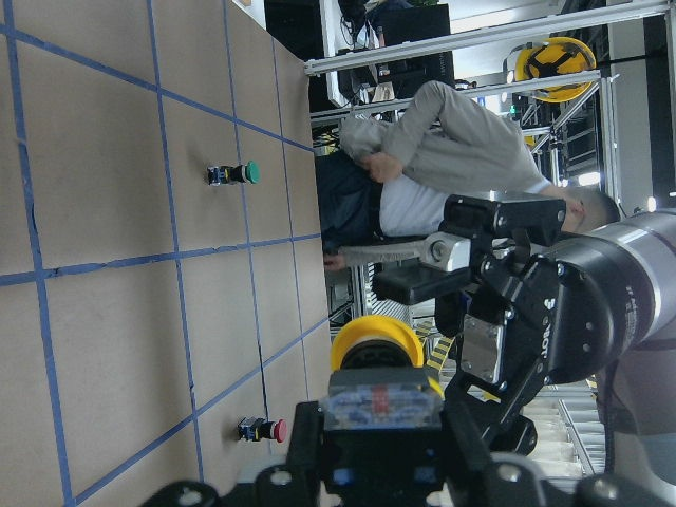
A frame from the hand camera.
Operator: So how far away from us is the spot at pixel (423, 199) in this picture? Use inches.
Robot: Around 64.6 inches.
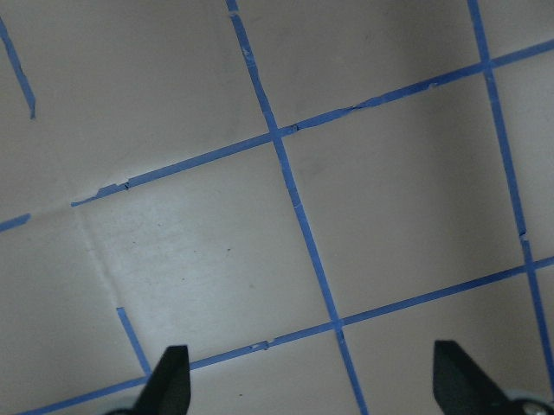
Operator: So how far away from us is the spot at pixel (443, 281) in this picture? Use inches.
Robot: Around 19.0 inches.
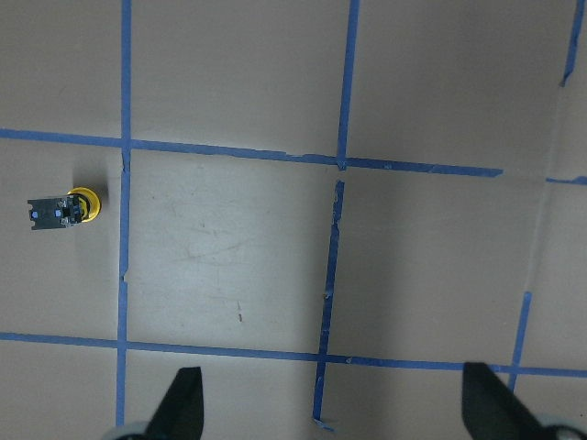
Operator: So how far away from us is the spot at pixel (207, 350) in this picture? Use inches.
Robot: Around 20.3 inches.
